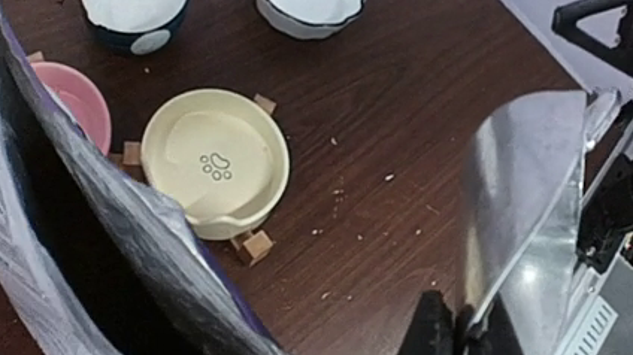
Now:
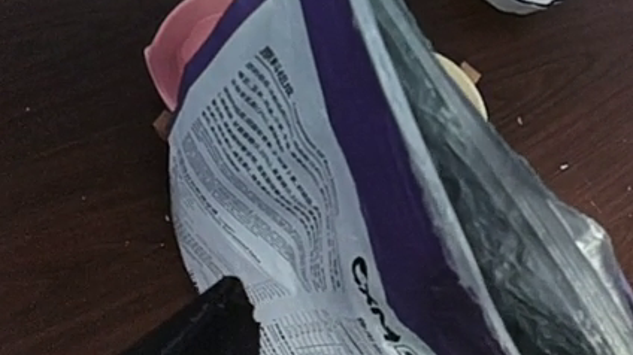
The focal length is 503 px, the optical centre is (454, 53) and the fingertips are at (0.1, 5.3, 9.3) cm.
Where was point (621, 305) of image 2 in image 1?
[217, 276]
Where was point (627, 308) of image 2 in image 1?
[224, 279]
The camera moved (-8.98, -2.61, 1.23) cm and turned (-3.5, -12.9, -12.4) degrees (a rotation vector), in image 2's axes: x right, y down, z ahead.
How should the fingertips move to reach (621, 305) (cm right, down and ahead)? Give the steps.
Match in image 1: (217, 276)
Lens distortion: too large to triangulate
Depth ≈ 11.2 cm
Right of the camera ≈ 4.2 cm
Down from the camera ≈ 6.4 cm
From the fingertips = (right, down, depth) − fingertips = (4.2, 6.4, 11.2) − (0.1, 5.3, 9.3) = (4.1, 1.1, 1.9) cm
Between the fingers? maybe
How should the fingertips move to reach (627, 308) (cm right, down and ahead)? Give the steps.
Match in image 1: (224, 279)
Lens distortion: too large to triangulate
Depth ≈ 11.2 cm
Right of the camera ≈ 4.4 cm
Down from the camera ≈ 6.5 cm
From the fingertips = (right, down, depth) − fingertips = (4.4, 6.5, 11.2) − (0.1, 5.3, 9.3) = (4.3, 1.2, 1.9) cm
Between the fingers? no
